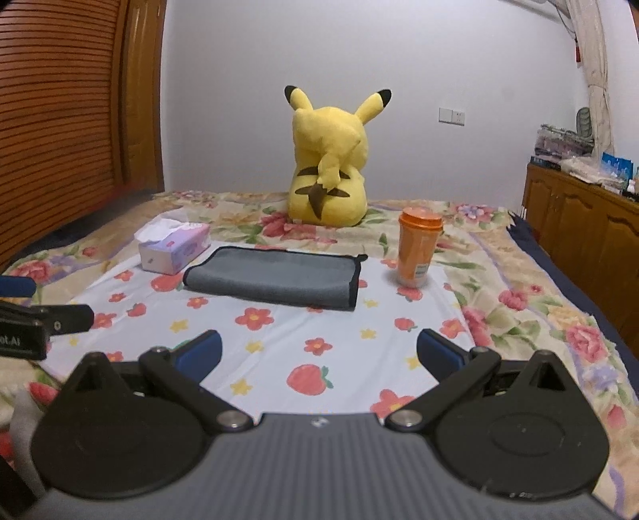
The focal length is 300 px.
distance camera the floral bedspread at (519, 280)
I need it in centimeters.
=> About 60.3 cm.
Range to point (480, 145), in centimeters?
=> Maybe 157.4 cm.
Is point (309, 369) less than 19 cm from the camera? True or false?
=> False
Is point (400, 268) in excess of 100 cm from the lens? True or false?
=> False
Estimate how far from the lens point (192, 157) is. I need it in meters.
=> Close to 1.858 m.
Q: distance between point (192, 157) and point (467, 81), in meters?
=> Somewhere around 1.908 m.
